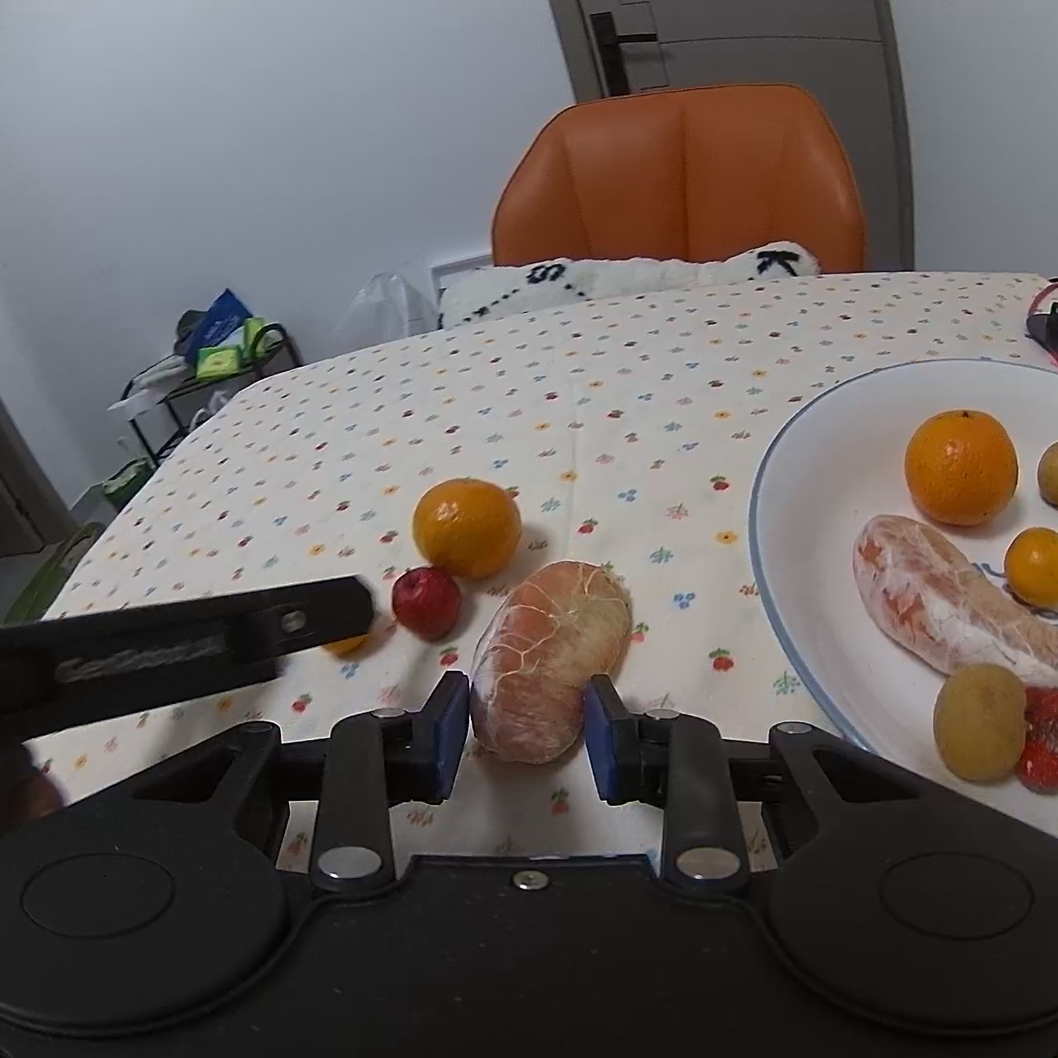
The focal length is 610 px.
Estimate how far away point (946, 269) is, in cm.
118.1
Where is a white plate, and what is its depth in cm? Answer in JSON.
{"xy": [833, 471], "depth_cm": 18.5}
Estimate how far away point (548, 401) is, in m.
0.320
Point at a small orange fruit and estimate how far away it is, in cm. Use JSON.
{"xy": [960, 459], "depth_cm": 16.0}
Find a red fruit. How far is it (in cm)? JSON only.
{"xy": [428, 600], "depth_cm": 19.9}
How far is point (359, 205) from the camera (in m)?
1.458
